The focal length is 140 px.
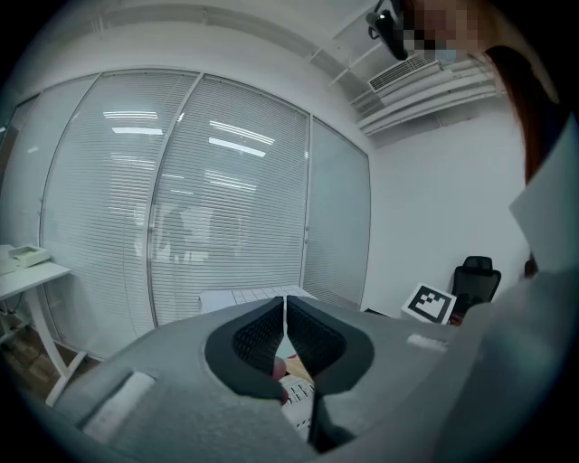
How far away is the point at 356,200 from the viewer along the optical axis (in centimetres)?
145.4

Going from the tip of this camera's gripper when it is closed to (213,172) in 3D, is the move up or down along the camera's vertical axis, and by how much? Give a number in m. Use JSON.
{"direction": "up", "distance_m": 0.417}

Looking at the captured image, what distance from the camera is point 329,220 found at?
4.035 feet

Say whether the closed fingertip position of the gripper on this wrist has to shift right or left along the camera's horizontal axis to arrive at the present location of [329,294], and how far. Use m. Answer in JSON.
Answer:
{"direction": "right", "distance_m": 0.388}

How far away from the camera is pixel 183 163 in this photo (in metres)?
0.66

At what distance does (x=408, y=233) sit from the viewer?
4.249 ft

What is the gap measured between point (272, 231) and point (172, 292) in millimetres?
765

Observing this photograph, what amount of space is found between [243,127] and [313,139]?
2.145 ft

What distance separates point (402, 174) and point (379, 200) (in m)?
0.46

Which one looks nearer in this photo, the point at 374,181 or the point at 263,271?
the point at 263,271

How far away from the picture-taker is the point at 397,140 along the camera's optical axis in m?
1.42

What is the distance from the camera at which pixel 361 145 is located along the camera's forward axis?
1.56 meters

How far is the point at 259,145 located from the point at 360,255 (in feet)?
5.01

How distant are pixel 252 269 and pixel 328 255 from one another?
698mm

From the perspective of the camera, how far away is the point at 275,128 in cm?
96.2

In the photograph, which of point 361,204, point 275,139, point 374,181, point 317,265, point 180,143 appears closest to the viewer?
point 180,143

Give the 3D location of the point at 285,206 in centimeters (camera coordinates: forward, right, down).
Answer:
(100.6, -3.0, -17.4)

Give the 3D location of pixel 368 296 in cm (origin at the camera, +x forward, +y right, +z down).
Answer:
(155.1, 104.2, 87.6)

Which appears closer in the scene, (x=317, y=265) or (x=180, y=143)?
(x=180, y=143)

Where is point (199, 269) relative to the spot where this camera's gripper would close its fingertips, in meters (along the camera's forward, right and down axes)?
(0.611, -0.550, 0.183)

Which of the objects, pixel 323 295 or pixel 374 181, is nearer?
pixel 323 295

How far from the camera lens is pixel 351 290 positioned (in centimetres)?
143.0

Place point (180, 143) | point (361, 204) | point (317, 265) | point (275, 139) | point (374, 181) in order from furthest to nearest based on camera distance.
1. point (374, 181)
2. point (361, 204)
3. point (317, 265)
4. point (275, 139)
5. point (180, 143)

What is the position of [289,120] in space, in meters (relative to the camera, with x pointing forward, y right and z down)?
(1.024, -0.004, -0.973)

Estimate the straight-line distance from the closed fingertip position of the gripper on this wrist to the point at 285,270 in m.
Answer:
0.93

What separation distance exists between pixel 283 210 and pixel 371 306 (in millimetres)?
1696

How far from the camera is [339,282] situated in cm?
131.1
